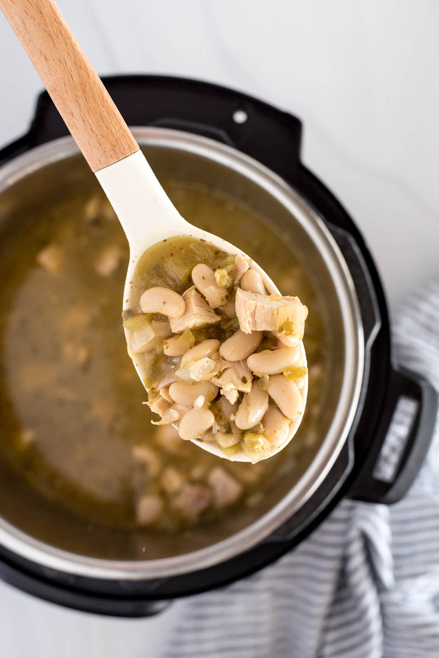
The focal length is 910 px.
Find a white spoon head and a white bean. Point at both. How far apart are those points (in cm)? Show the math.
White spoon head: at (159, 227), depth: about 33.4 cm
White bean: at (273, 359), depth: about 31.2 cm
Offset in the image plane: about 6.3 cm
Depth offset = 33.4 - 31.2 = 2.2 cm
Distance = sqrt(offset in the image plane^2 + depth offset^2) = sqrt(6.3^2 + 2.2^2) = 6.7 cm
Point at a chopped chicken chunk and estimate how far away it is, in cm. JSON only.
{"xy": [271, 313], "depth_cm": 30.6}
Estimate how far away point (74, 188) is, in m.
0.421
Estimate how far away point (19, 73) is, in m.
0.420
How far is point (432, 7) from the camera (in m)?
0.433
